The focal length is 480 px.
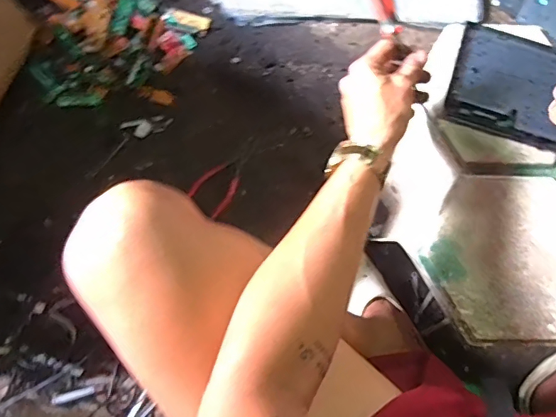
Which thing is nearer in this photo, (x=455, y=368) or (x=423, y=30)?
(x=455, y=368)

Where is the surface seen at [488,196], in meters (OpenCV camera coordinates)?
(0.241, -0.014, 0.524)

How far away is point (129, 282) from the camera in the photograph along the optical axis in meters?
0.368

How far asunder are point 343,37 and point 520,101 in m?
0.403

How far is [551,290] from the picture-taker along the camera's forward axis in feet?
1.614

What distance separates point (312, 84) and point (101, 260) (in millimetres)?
563

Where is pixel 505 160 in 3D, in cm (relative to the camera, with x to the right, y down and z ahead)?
(26.5, -5.5, 53.0)

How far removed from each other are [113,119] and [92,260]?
20.05 inches

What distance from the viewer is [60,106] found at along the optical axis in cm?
81.5

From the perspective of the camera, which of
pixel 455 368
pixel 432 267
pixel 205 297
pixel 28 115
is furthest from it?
pixel 28 115

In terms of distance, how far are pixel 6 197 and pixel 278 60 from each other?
474mm

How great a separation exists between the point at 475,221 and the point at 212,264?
300mm

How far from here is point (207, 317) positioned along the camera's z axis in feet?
1.227

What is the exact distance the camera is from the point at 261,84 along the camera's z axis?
2.706 ft

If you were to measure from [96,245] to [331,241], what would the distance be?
0.178 m

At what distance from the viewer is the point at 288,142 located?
79.5cm

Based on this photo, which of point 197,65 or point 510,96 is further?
point 197,65

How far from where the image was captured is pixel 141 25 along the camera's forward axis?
0.850m

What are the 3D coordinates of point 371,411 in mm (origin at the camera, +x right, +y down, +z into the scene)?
(89, 190, 449)

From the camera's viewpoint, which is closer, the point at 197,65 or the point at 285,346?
the point at 285,346

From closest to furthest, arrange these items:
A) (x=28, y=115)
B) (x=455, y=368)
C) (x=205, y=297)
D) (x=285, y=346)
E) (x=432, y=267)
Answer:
(x=285, y=346) → (x=205, y=297) → (x=432, y=267) → (x=455, y=368) → (x=28, y=115)

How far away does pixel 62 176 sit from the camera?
79.6 centimetres

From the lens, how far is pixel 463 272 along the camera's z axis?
0.507 m
